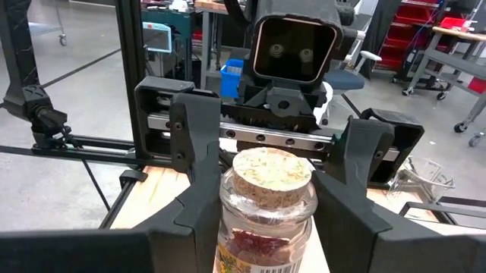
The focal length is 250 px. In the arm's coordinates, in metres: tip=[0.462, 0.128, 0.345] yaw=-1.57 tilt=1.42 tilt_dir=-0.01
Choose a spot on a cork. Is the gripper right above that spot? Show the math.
Cork: pixel (272, 174)
Going straight down, the gripper lands at: (267, 180)
Gap right in the image ≈ -0.002 m
Gap up in the image ≈ -0.017 m, after correcting for the viewing angle (in raw pixels, the point is above the landing spot)
Image right, in the arm's axes = (cos(yaw), sin(yaw)) = (cos(-1.57), sin(-1.57)) = (0.001, -1.000)
Image up, in the arm's axes = (-sin(yaw), cos(yaw)) = (1.000, 0.001)
Move = gap right × image right + gap up × image up = -0.002 × (0.001, -1.000) + (-0.017) × (1.000, 0.001) = (-0.017, 0.002) m
New position = tip + move = (0.462, 0.128) + (-0.017, 0.002) = (0.445, 0.130) m
Distance to move = √((-0.017)² + 0.002²) = 0.017 m
Lined up (within 0.02 m)? 0.017 < 0.02, so yes
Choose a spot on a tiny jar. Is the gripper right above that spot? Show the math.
Tiny jar: pixel (269, 205)
Going straight down, the gripper lands at: (267, 180)
Gap right in the image ≈ -0.003 m
Gap up in the image ≈ -0.025 m
Image right, in the arm's axes = (cos(yaw), sin(yaw)) = (cos(-1.57), sin(-1.57)) = (0.001, -1.000)
Image up, in the arm's axes = (-sin(yaw), cos(yaw)) = (1.000, 0.001)
Move = gap right × image right + gap up × image up = -0.003 × (0.001, -1.000) + (-0.025) × (1.000, 0.001) = (-0.025, 0.003) m
New position = tip + move = (0.462, 0.128) + (-0.025, 0.003) = (0.437, 0.131) m
Distance to move = √((-0.025)² + 0.003²) = 0.025 m
Lined up (within 0.02 m)? 0.025 ≥ 0.02, so no
